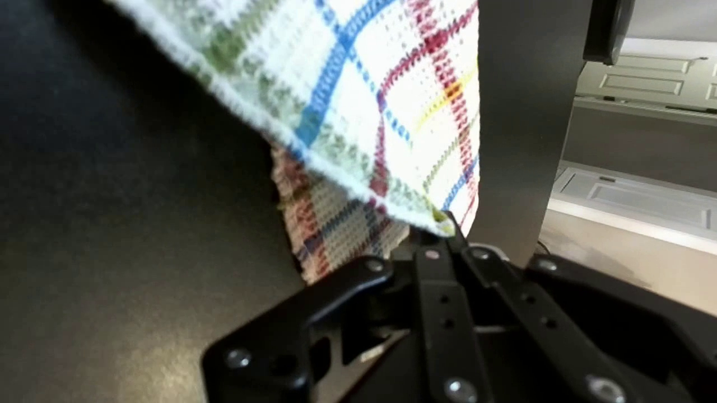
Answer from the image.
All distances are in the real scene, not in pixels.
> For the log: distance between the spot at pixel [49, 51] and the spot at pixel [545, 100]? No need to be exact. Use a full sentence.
Measured point to point, the spot at pixel [49, 51] and the spot at pixel [545, 100] are 45 centimeters apart.
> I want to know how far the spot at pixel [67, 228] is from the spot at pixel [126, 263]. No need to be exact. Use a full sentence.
The distance from the spot at pixel [67, 228] to the spot at pixel [126, 263] is 2 centimeters.
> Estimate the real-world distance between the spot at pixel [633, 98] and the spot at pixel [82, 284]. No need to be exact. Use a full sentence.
Going straight from the spot at pixel [633, 98] to the spot at pixel [82, 284] covers 399 centimeters.
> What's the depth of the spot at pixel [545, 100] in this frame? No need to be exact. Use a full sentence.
From where the picture was taken, the spot at pixel [545, 100] is about 45 centimeters away.
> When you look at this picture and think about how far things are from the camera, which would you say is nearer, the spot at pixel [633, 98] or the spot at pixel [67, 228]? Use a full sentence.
Of the two, the spot at pixel [633, 98] and the spot at pixel [67, 228], the one nearest the camera is the spot at pixel [67, 228].
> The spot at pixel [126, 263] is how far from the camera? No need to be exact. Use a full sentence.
In camera coordinates, the spot at pixel [126, 263] has a depth of 12 centimeters.
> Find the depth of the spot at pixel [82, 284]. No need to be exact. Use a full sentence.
The image puts the spot at pixel [82, 284] at a depth of 12 centimeters.
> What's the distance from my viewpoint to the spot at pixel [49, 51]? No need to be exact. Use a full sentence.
The image puts the spot at pixel [49, 51] at a depth of 10 centimeters.
